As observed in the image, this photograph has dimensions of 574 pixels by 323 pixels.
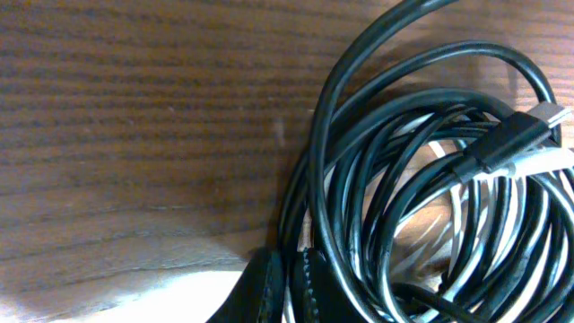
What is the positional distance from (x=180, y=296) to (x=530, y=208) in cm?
13.4

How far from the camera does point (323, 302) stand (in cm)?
6.1

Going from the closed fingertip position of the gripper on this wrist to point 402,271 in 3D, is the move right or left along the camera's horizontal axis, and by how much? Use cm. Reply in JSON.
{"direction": "right", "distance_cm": 4.8}

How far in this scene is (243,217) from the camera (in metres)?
0.09

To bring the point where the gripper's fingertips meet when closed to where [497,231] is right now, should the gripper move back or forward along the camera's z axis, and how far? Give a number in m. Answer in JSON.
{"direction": "forward", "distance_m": 0.019}

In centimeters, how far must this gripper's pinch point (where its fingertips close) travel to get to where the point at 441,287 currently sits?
7.4

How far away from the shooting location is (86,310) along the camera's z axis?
80 mm

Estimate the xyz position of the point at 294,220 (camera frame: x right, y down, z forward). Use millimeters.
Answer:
(2, 18, 90)

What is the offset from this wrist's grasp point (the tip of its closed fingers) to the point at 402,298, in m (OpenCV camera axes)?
(0.045, 0.019, 0.018)

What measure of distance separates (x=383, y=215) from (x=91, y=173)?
0.08m

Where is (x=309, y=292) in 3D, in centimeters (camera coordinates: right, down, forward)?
(0.5, 3.0, 6.7)

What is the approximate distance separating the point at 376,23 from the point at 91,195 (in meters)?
0.09

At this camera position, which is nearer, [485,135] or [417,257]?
[485,135]

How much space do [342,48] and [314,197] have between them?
1.71 inches

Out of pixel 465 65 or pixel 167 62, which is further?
pixel 465 65

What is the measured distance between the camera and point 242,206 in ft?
0.29

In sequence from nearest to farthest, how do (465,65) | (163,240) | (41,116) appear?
(41,116) < (163,240) < (465,65)

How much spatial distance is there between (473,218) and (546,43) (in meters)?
0.08

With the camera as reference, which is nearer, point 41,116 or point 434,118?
point 41,116

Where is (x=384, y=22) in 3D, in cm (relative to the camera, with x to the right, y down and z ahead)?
(2.8, -4.0, 8.4)

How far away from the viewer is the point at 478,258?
117mm

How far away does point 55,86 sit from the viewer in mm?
61

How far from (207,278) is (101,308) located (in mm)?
29

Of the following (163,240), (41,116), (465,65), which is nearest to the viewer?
(41,116)

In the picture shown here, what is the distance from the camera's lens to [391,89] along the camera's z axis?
0.307 feet

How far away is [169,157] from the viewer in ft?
0.25

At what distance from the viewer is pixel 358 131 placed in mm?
85
